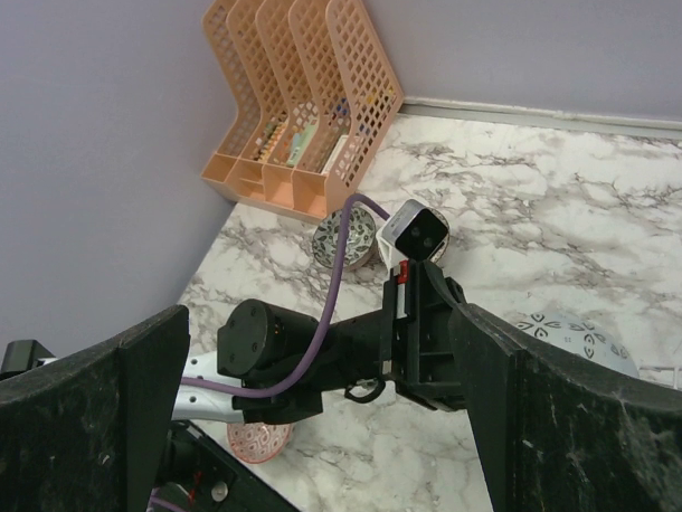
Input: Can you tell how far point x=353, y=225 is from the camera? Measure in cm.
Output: 78.5 cm from the camera.
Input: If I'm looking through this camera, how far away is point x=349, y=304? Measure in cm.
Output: Around 74.4 cm.
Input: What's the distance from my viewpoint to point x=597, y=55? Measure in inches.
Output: About 23.8 in.
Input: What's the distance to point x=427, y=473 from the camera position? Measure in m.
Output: Somewhere near 0.578 m.
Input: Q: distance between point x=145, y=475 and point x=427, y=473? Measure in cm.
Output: Around 54.5 cm, point to point.
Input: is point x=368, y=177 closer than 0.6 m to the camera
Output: No
